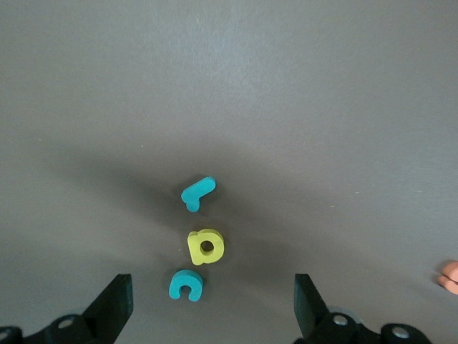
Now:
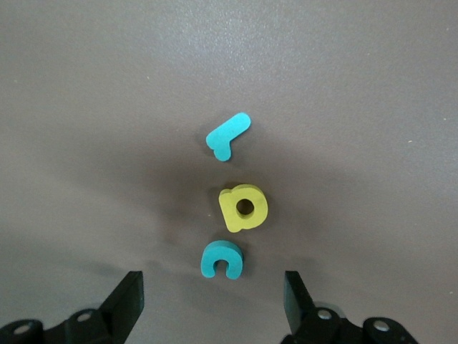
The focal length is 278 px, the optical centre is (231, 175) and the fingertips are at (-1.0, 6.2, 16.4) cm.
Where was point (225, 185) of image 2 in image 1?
[193, 228]
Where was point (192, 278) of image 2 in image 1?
[161, 299]
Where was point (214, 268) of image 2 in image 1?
[180, 292]
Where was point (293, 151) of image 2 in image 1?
[246, 207]
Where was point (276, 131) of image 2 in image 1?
[234, 192]
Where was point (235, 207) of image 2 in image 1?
[199, 246]
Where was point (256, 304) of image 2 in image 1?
[211, 322]
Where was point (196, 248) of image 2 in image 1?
[166, 274]
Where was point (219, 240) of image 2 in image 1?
[185, 269]
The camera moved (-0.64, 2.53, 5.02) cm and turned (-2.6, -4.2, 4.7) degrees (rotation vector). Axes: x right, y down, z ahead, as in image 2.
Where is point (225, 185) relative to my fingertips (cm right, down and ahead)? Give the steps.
Match in image 1: (193, 228)
Lens distortion: small
Corrected for the turn = (193, 228) rotated by (2.6, 4.2, -4.7) degrees = (218, 217)
Shift in y = 217 − 185 = 32 px
Pixels from centre = 217 − 175 = 42 px
Depth = (focal length × move down − pixels from centre × move ahead) ÷ shift = (278 × 2.53 − 42 × 5.02) ÷ 32 = (703.34 − 210.84) ÷ 32 = 492.5 ÷ 32 = 15.4 cm
Right of the camera = (x − centre x) × depth ÷ focal length = (225 − 231) × 15.4 ÷ 278 = -0.3 cm
Down from the camera = (y − centre y) × depth ÷ focal length = (185 − 175) × 15.4 ÷ 278 = 0.6 cm
Offset = (right, down, depth) − fingertips = (-0.3, 0.6, 15.4) − (-1.0, 6.2, 16.4) = (0.7, -5.6, -1.0) cm
Would the fingertips close on that exact spot? no
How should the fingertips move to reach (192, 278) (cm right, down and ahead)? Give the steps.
Match in image 1: (161, 299)
Lens distortion: small
Corrected for the turn = (161, 299) rotated by (2.6, 4.2, -4.7) degrees = (193, 287)
Shift in y = 287 − 278 = 9 px, too small to triangulate
Depth ≈ 17.0 cm
Right of the camera = (x − centre x) × depth ÷ focal length = (192 − 231) × 17.0 ÷ 278 = -2.4 cm
Down from the camera = (y − centre y) × depth ÷ focal length = (278 − 175) × 17.0 ÷ 278 = 6.3 cm
Offset = (right, down, depth) − fingertips = (-2.4, 6.3, 17.0) − (-1.0, 6.2, 16.4) = (-1.4, 0.1, 0.6) cm
Would the fingertips close on that exact spot? maybe
